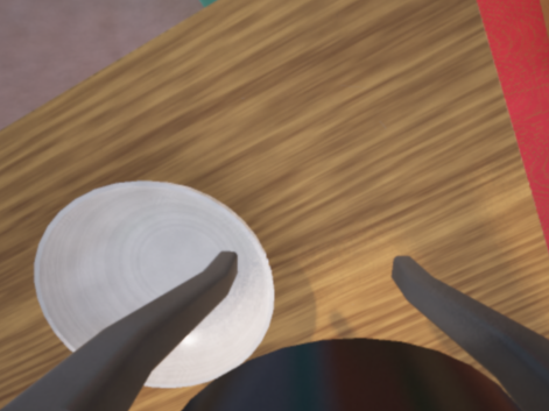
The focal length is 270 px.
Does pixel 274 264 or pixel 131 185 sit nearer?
pixel 131 185

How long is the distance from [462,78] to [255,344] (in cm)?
24.8

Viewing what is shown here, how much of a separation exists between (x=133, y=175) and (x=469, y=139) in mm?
264

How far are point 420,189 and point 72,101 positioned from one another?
0.27 metres

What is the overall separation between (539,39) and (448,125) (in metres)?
1.20

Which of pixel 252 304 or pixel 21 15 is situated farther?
pixel 21 15

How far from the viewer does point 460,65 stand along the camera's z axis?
0.18 meters

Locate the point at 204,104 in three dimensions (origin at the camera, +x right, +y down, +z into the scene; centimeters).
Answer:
(-5.0, -7.4, 20.3)

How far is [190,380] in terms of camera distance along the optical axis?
21.2 centimetres

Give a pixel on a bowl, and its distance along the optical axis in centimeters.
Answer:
(147,260), 23.5 centimeters

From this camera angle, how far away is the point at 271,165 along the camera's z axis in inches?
8.34

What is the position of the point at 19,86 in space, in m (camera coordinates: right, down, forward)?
(-0.703, -0.330, 0.821)

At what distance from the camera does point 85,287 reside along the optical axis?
8.72 inches

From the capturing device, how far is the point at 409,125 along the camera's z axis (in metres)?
0.20

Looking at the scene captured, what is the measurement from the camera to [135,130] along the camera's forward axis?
0.695ft

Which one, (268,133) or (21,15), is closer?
(268,133)

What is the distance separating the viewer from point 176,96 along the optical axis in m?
0.20

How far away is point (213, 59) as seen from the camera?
7.69 inches
